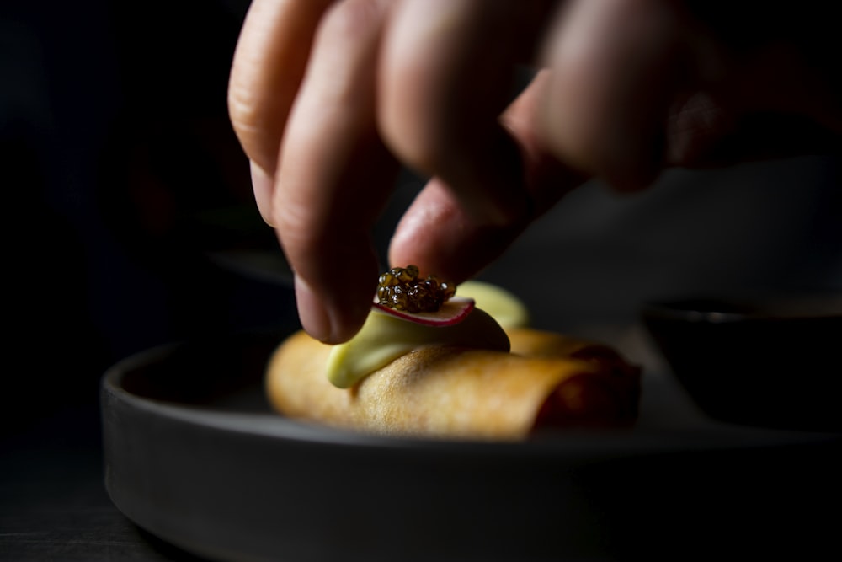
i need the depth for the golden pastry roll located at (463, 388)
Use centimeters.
roughly 24.8 cm
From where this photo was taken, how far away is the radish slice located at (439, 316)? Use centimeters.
roughly 26.2 cm
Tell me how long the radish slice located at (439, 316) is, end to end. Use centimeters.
roughly 2.0 cm
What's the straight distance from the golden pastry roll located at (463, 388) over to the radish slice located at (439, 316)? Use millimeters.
roughly 20 mm
